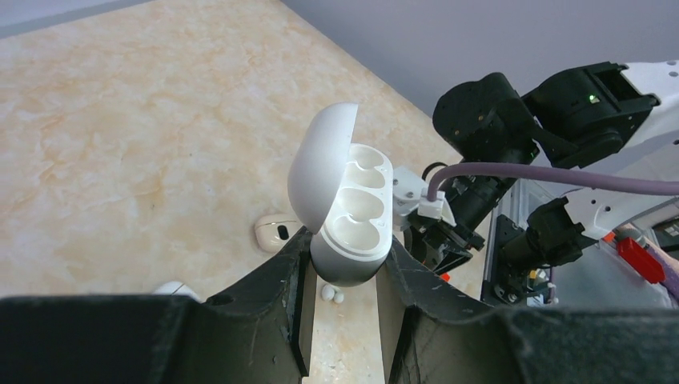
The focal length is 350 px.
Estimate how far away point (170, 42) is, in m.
0.525
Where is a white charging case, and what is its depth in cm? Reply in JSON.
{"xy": [340, 176], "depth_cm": 10.5}
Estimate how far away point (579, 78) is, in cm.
29.4
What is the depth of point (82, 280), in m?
0.308
